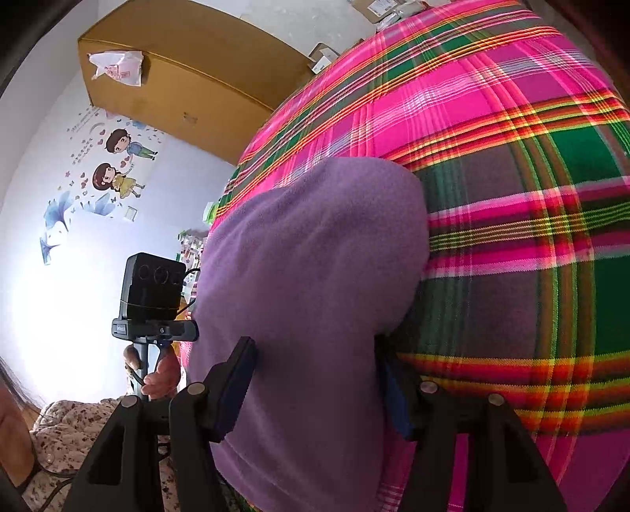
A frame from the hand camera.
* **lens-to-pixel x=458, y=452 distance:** 3 inches.
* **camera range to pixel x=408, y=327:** 4 inches.
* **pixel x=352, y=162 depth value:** 5 inches.
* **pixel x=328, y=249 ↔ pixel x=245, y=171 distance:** 20 inches.
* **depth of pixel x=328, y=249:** 5 inches.
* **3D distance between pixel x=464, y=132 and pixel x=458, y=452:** 7 inches.
